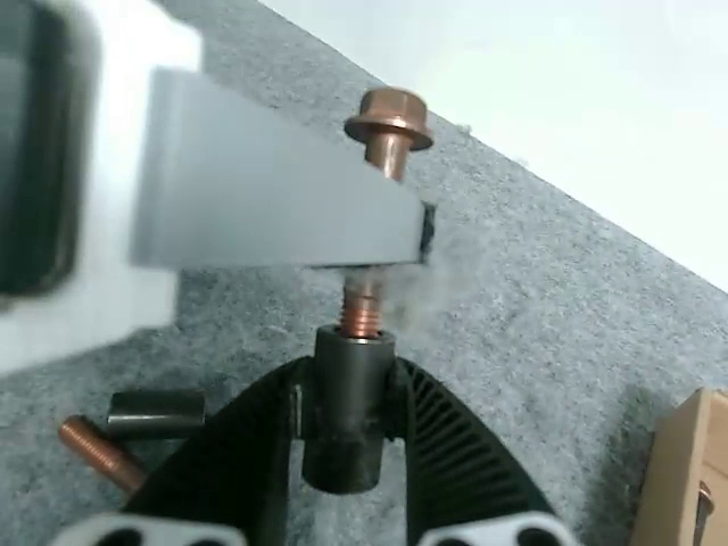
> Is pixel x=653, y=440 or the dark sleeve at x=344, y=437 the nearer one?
dark sleeve at x=344, y=437
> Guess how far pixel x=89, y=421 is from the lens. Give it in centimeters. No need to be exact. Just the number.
20
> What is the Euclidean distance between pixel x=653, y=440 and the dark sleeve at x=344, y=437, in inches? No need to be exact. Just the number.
9
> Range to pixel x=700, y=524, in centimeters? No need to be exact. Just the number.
22
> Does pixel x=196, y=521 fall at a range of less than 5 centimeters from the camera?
nope
